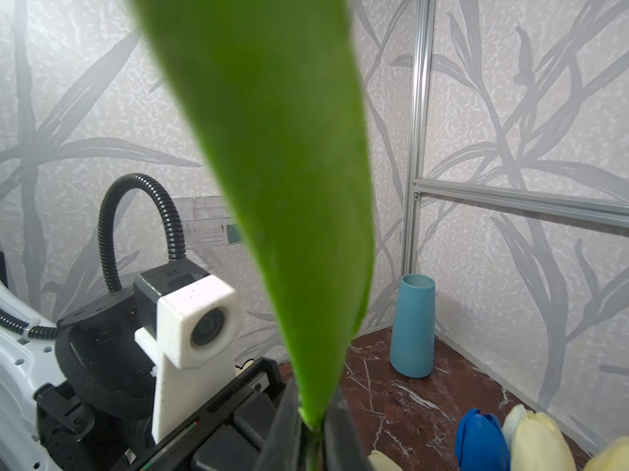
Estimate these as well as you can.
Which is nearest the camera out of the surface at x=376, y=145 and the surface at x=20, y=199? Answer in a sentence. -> The surface at x=20, y=199 is closer.
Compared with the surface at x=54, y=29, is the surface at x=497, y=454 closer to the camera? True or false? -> True
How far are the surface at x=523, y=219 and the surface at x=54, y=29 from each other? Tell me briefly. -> approx 91.9 centimetres
